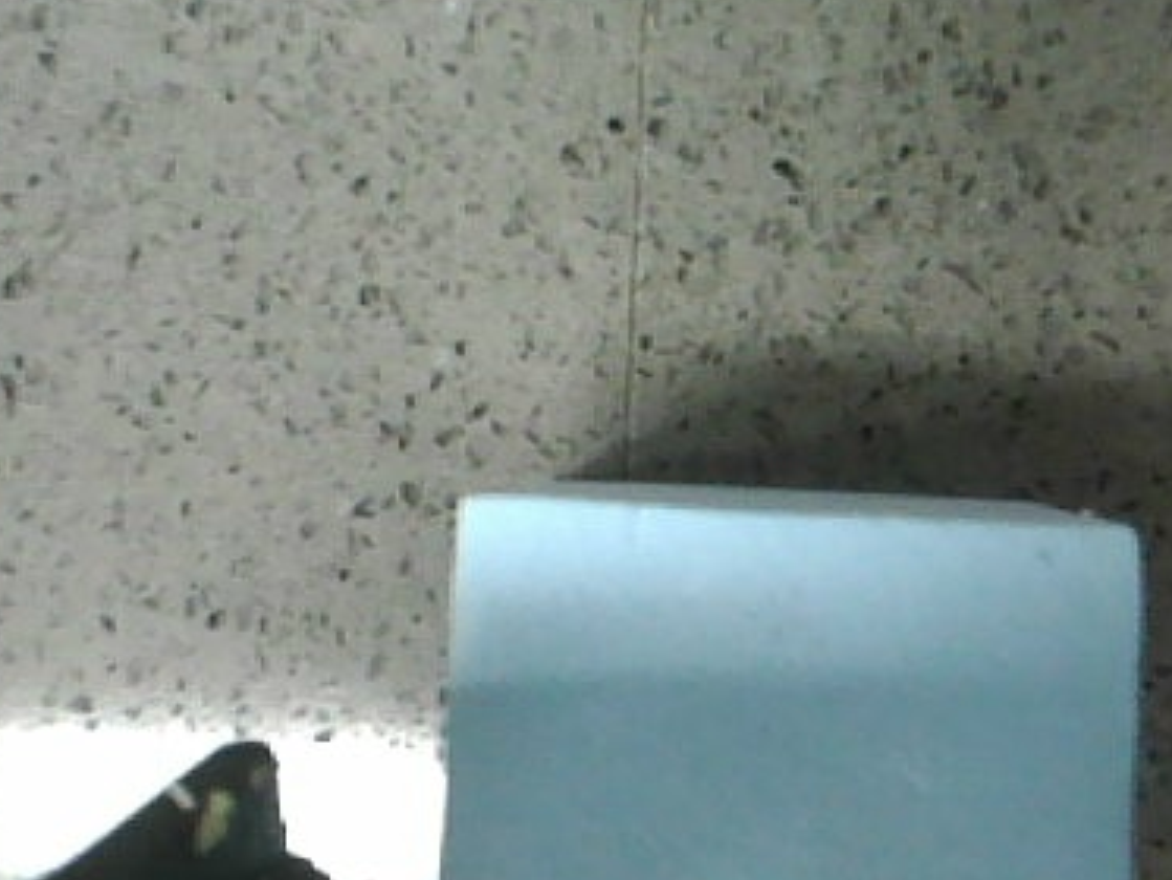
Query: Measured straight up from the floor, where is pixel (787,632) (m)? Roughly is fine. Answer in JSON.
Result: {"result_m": 0.06}
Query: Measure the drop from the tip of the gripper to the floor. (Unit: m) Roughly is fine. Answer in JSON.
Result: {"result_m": 0.07}
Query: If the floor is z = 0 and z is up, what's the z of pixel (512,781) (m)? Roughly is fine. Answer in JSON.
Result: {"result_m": 0.06}
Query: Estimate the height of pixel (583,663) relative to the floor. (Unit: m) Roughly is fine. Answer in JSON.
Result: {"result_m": 0.06}
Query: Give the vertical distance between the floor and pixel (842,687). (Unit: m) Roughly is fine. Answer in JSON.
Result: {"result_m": 0.06}
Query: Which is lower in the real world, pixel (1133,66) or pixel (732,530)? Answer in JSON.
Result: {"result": "pixel (1133,66)"}
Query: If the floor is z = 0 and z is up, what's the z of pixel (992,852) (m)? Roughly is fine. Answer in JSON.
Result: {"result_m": 0.06}
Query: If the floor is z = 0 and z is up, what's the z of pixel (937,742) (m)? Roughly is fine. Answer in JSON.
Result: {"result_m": 0.06}
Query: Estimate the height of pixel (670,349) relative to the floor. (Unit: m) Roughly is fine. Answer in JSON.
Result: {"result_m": 0.00}
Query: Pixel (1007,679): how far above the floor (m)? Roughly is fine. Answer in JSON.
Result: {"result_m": 0.06}
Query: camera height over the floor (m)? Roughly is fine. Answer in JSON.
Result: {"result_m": 0.19}
